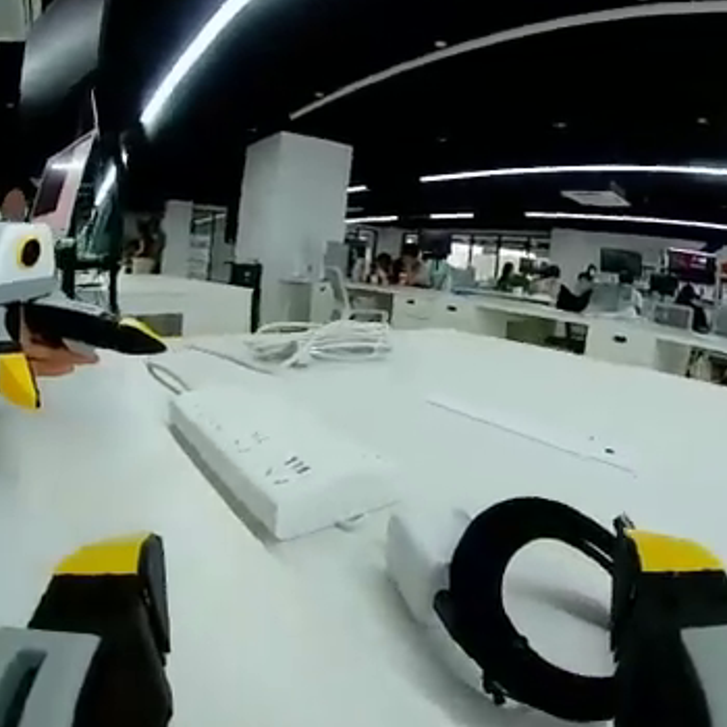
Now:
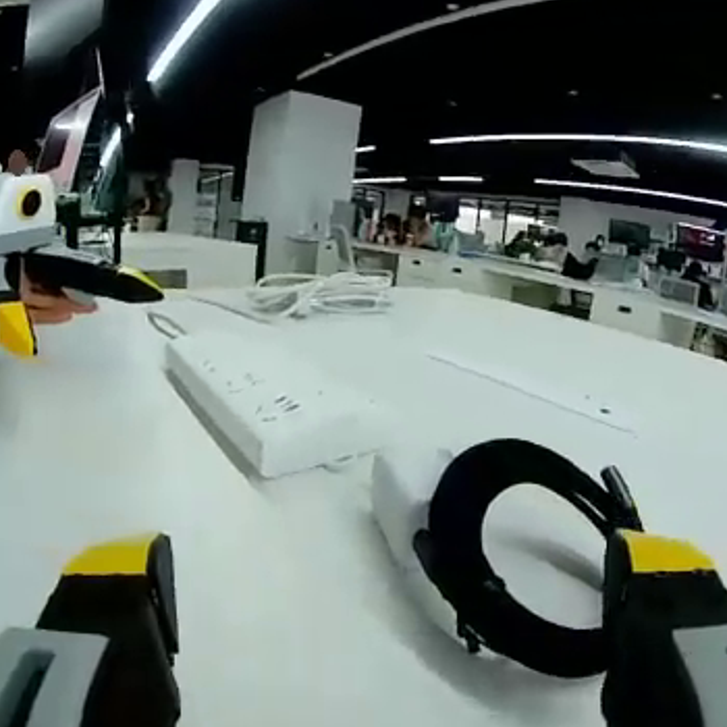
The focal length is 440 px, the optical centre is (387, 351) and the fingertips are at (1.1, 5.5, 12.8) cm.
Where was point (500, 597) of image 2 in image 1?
[524, 653]
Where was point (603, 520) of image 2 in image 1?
[611, 560]
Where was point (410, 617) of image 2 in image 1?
[432, 673]
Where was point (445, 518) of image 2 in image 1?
[465, 578]
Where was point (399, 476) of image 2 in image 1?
[416, 537]
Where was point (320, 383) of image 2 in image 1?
[327, 438]
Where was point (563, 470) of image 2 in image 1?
[577, 522]
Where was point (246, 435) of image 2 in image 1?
[257, 496]
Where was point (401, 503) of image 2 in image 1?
[421, 566]
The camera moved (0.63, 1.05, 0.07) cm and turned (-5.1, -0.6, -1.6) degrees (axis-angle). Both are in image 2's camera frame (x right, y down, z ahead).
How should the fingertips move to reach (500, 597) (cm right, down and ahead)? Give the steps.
Match in image 1: (524, 653)
Lens distortion: too large to triangulate
Depth ≈ 11.2 cm
Right of the camera ≈ 3.3 cm
Down from the camera ≈ 7.2 cm
From the fingertips = (right, down, depth) - fingertips = (3.3, 7.2, 11.2) - (1.1, 5.5, 12.8) = (2.2, 1.7, -1.6) cm
Would the fingertips close on that exact spot? maybe
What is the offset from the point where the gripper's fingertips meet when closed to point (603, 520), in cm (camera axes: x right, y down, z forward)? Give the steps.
Match in image 1: (611, 560)
Lens distortion: too large to triangulate
Depth ≈ 15.8 cm
Right of the camera ≈ 9.0 cm
Down from the camera ≈ 7.0 cm
From the fingertips = (right, down, depth) - fingertips = (9.0, 7.0, 15.8) - (1.1, 5.5, 12.8) = (7.9, 1.5, 3.0) cm
Would the fingertips close on that exact spot? no
